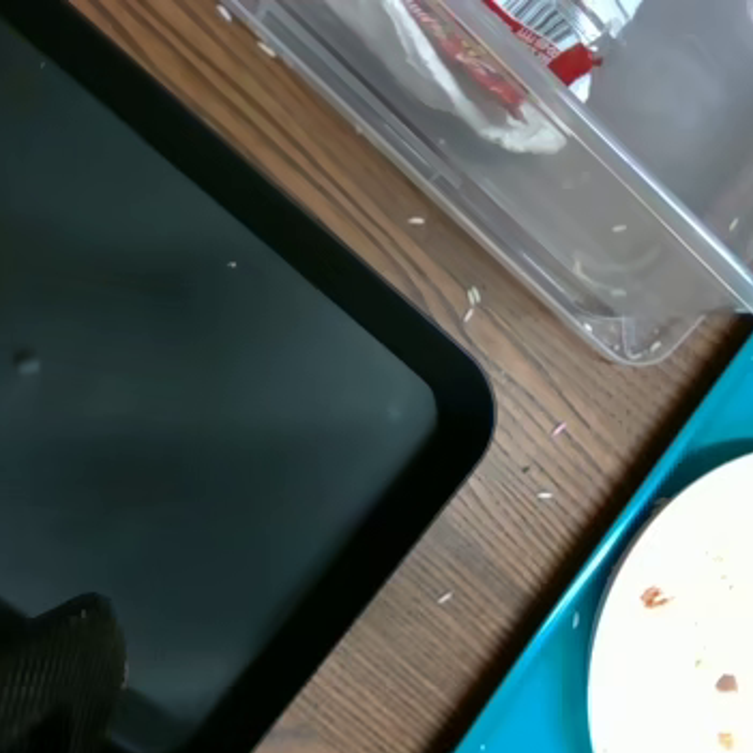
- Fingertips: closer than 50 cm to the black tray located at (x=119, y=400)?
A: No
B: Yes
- B: Yes
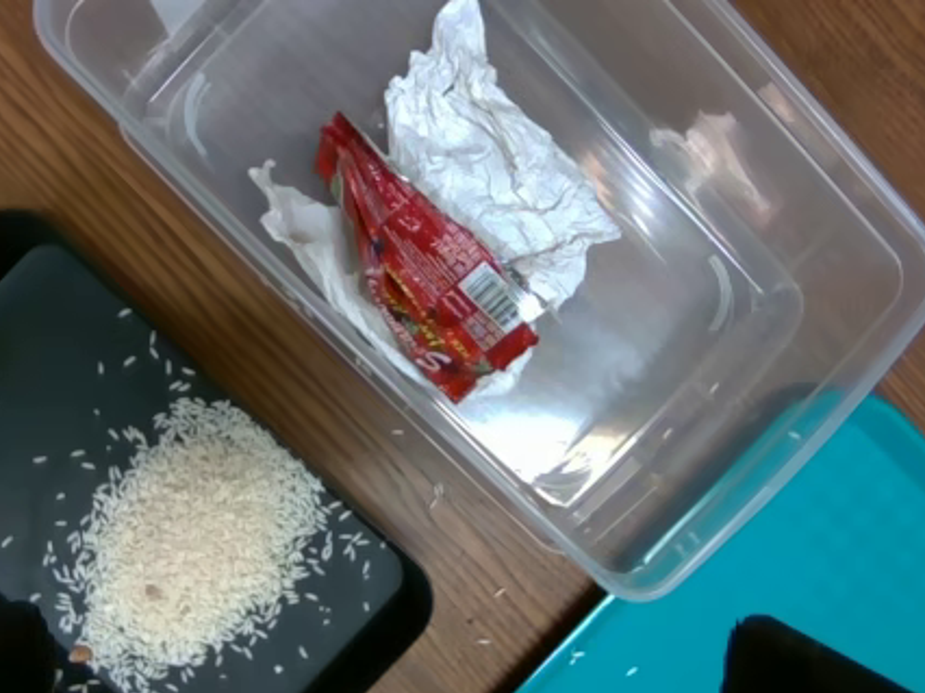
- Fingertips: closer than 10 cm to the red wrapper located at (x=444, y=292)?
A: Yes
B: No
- B: No
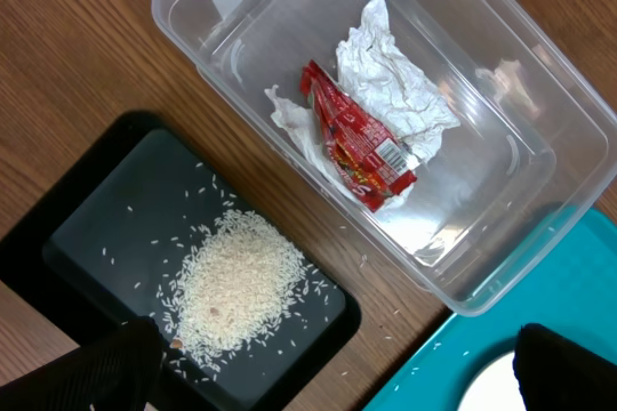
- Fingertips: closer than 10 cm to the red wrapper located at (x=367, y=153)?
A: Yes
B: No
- B: No
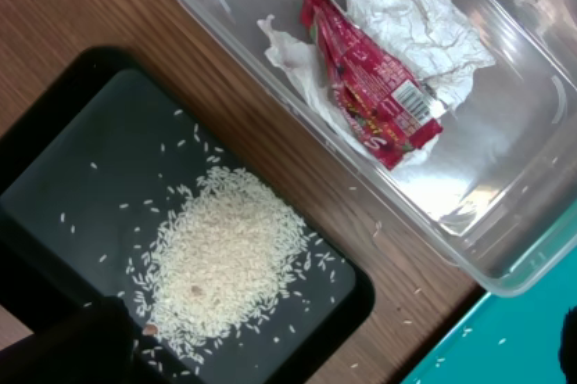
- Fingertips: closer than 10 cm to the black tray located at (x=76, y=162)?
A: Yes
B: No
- B: No
